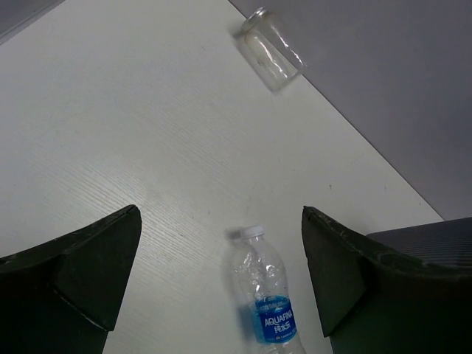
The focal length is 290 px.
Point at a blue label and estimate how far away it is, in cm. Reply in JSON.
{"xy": [274, 313], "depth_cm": 36.5}
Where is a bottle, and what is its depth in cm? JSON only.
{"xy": [258, 265], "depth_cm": 40.0}
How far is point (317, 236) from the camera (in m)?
0.121
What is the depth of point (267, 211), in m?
0.463
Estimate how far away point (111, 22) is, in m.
0.405
